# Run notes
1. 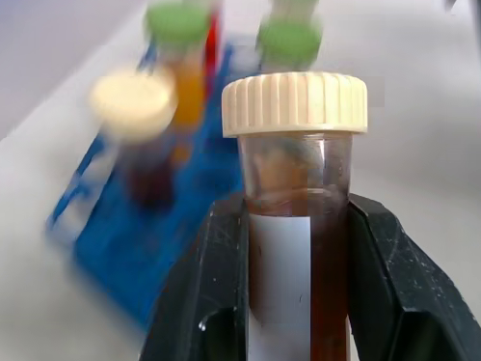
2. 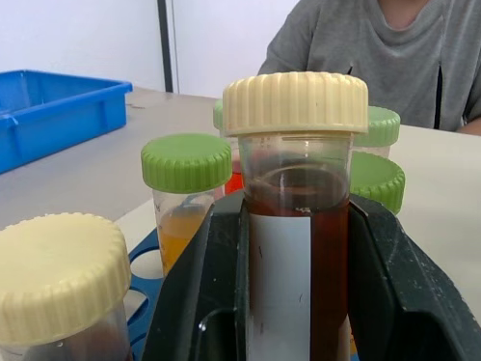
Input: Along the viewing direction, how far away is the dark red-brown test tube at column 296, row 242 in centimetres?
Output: 7.6 cm.
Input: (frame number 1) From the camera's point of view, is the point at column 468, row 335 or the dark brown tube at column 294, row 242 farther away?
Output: The dark brown tube at column 294, row 242.
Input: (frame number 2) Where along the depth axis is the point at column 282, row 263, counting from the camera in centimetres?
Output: 7.7 cm.
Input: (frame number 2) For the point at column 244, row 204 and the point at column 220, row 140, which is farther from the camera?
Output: The point at column 220, row 140.
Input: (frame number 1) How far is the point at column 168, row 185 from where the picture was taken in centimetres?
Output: 19.5 cm.
